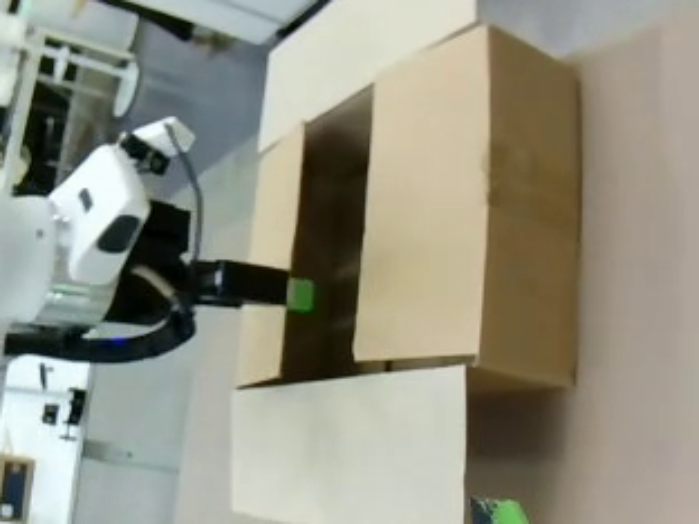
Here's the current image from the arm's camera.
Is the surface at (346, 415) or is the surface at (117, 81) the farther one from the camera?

the surface at (117, 81)

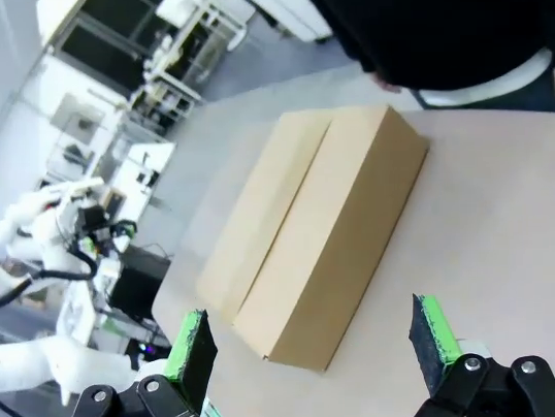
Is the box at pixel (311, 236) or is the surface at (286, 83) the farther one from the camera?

the surface at (286, 83)

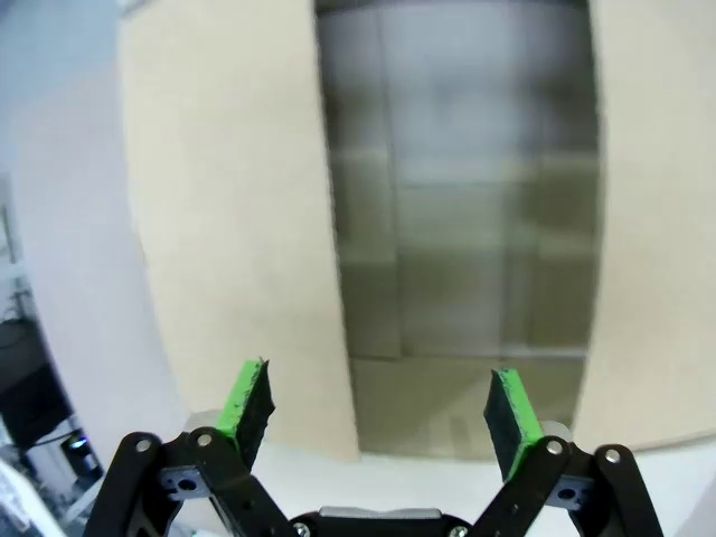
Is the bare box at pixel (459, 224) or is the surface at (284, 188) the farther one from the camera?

the bare box at pixel (459, 224)

